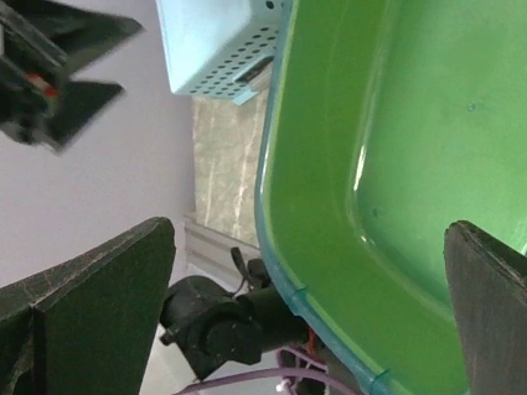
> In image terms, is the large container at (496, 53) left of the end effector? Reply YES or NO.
NO
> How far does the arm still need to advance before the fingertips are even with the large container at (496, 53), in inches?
8.3 in or so.
